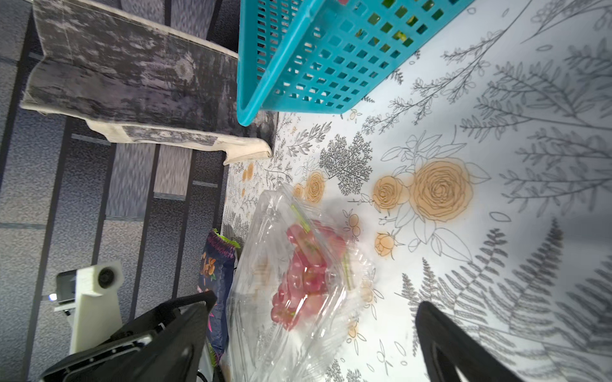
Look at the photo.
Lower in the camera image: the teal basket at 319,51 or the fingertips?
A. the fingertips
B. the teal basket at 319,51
A. the fingertips
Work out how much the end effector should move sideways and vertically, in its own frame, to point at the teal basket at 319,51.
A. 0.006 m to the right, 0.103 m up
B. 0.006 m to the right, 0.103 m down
A. 0.006 m to the right, 0.103 m up
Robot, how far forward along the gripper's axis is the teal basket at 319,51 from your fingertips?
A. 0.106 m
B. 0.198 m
A. 0.106 m
